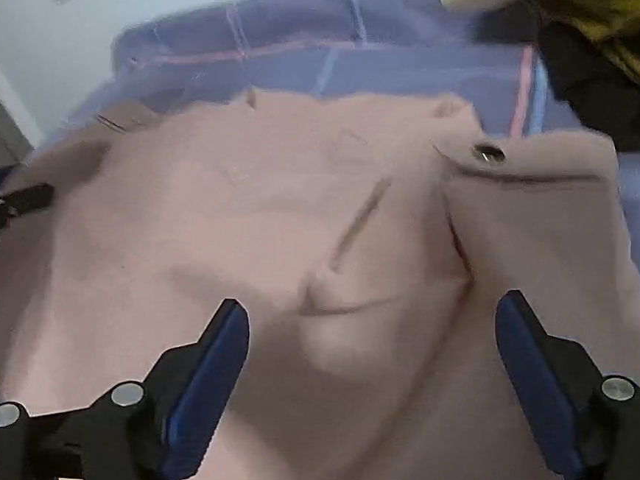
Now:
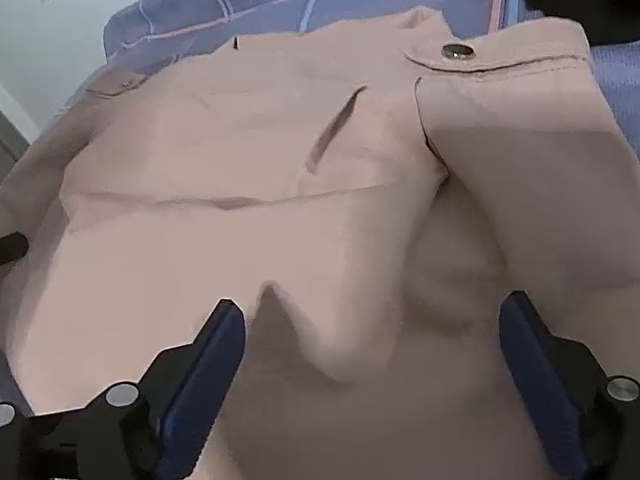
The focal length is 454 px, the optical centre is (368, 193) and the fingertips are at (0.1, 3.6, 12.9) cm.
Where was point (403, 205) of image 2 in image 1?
[426, 313]
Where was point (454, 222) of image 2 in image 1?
[470, 332]
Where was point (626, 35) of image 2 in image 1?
out of view
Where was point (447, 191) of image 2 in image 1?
[468, 298]
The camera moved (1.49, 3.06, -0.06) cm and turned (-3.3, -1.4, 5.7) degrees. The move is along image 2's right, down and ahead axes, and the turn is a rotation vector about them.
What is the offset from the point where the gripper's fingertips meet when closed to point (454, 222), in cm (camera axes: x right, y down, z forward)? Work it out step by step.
Same point in image 1: (470, 332)
Lens distortion: too large to triangulate
Estimated depth ≈ 15.2 cm
Right of the camera = (x − centre x) × depth ÷ focal length = (454 − 368) × 15.2 ÷ 454 = 2.9 cm
Down from the camera = (y − centre y) × depth ÷ focal length = (222 − 193) × 15.2 ÷ 454 = 1.0 cm
Offset = (right, down, depth) − fingertips = (2.9, 1.0, 15.2) − (0.1, 3.6, 12.9) = (2.8, -2.6, 2.3) cm
Between the fingers? no
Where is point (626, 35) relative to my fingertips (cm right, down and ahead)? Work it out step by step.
Same point in image 1: out of view, so can't triangulate
Estimated depth ≈ 19.8 cm
Right of the camera ≈ 13.4 cm
Down from the camera ≈ -8.2 cm
Offset = (right, down, depth) − fingertips = (13.4, -8.2, 19.8) − (0.1, 3.6, 12.9) = (13.3, -11.8, 6.9) cm
Between the fingers? no
